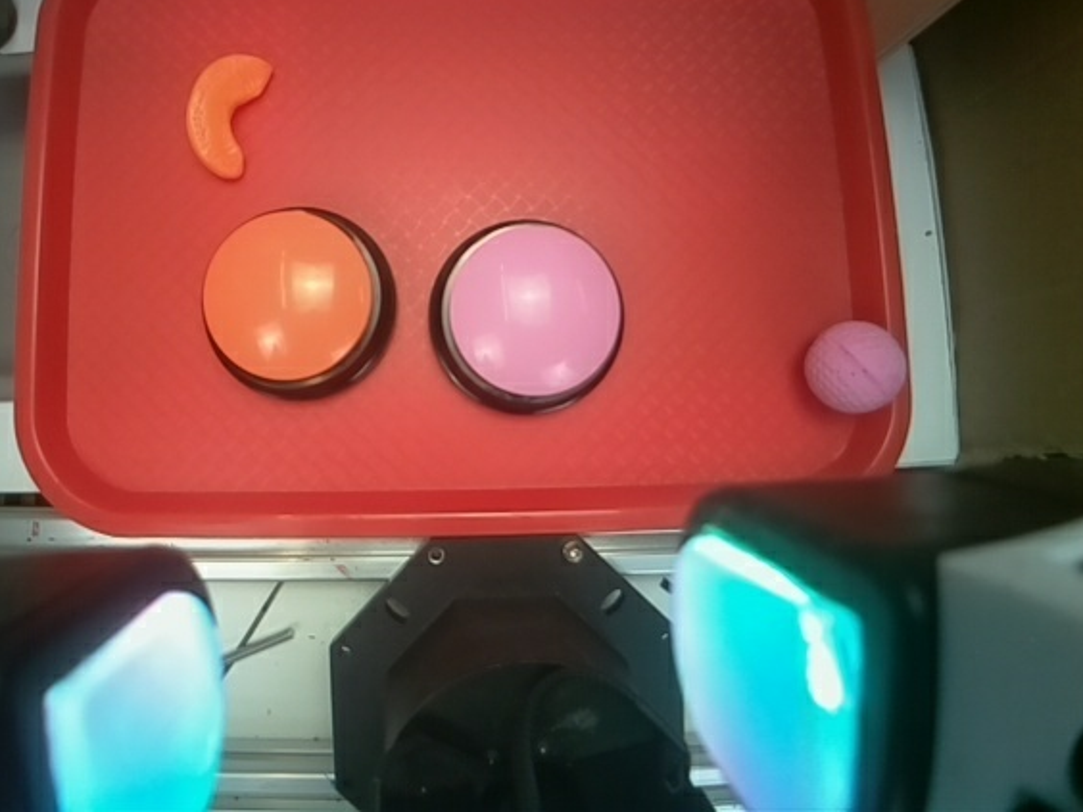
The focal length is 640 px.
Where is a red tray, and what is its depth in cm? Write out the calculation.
Position in the image: (484, 8)
Edge pixels: (24, 228), (893, 210)
Size in the image = √((893 - 24)² + (228 - 210)²) = 869 px
True size ≈ 41.7 cm
Depth = focal length × true size / size in the image = 640 × 41.7 / 869 = 30.7 cm
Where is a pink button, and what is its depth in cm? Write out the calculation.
Position in the image: (529, 311)
Edge pixels: (528, 221), (528, 413)
Size in the image = 413 - 221 = 192 px
True size ≈ 8.5 cm
Depth = focal length × true size / size in the image = 640 × 8.5 / 192 = 28.3 cm
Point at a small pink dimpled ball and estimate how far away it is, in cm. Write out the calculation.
Position in the image: (853, 365)
Edge pixels: (803, 367), (907, 367)
Size in the image = 907 - 803 = 104 px
True size ≈ 4.3 cm
Depth = focal length × true size / size in the image = 640 × 4.3 / 104 = 26.5 cm
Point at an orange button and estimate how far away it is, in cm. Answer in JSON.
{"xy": [294, 300], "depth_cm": 26.6}
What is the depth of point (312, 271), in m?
0.266
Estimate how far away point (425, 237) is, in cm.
30.5
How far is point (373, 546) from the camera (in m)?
0.294
